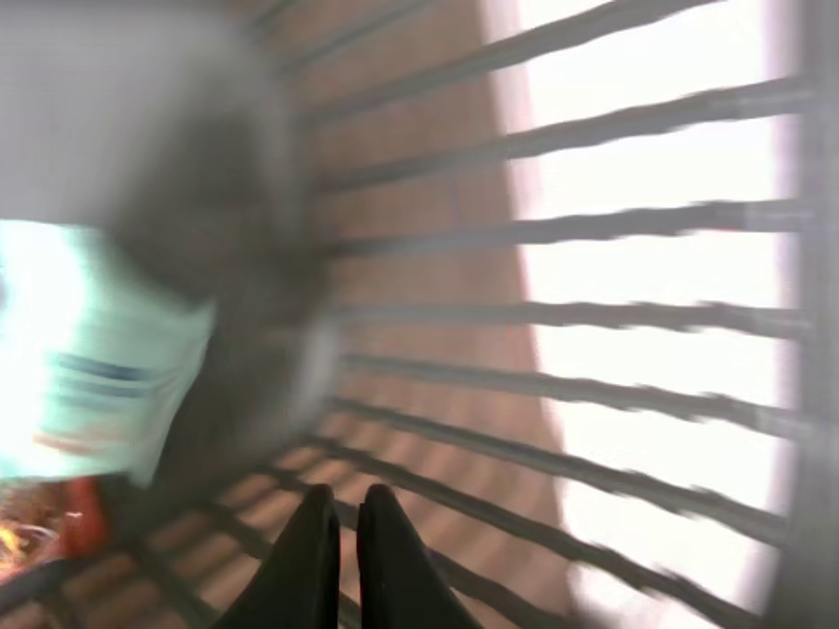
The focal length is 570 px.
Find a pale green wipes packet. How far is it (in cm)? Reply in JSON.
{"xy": [81, 359], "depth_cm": 22.3}
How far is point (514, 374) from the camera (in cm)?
24.7
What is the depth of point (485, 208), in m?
0.235
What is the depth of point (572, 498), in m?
0.228
